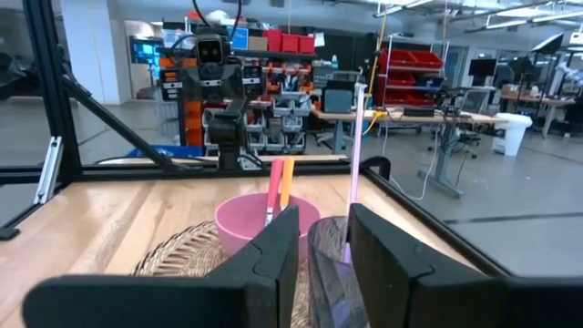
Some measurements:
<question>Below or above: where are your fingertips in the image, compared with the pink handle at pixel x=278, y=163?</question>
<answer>Below.</answer>
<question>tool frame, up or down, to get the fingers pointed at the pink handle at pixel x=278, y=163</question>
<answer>Down.</answer>
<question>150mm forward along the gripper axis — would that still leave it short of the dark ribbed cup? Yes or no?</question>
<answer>No.</answer>
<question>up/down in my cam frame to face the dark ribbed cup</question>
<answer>Down.</answer>
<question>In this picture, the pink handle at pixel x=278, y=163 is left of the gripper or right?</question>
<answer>Left.</answer>
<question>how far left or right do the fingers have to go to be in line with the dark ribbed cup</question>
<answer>Right 29mm.</answer>
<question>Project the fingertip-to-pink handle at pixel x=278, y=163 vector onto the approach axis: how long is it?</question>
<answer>377mm.</answer>
